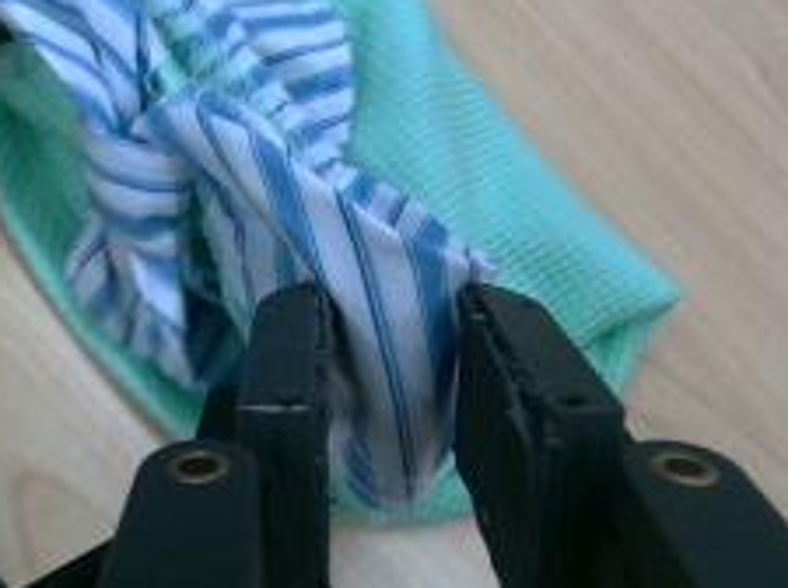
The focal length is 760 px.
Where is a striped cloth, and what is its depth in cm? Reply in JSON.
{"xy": [218, 127], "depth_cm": 9.8}
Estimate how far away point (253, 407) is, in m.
0.073
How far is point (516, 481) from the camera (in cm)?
7.7
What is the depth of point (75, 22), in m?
0.130
